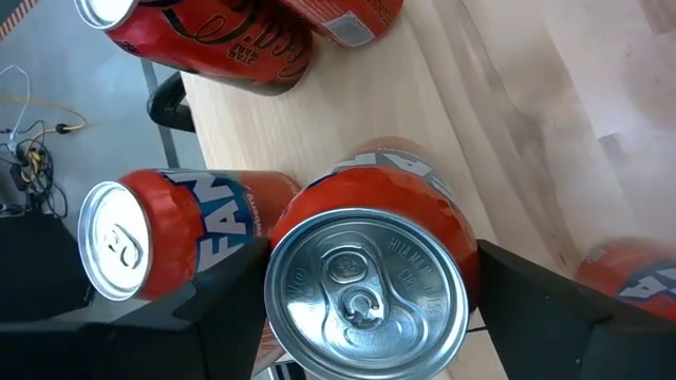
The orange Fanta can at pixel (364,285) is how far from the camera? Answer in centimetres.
Approx. 8.9 centimetres.
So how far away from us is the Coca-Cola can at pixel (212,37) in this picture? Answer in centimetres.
Approx. 16.8 centimetres.
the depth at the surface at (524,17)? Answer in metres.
Approx. 0.222 metres.
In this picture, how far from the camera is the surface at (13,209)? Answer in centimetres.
Approx. 219.8 centimetres.
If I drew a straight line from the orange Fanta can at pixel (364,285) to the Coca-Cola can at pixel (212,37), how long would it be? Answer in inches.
Approx. 5.8 inches.
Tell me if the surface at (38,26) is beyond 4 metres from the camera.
Nope.
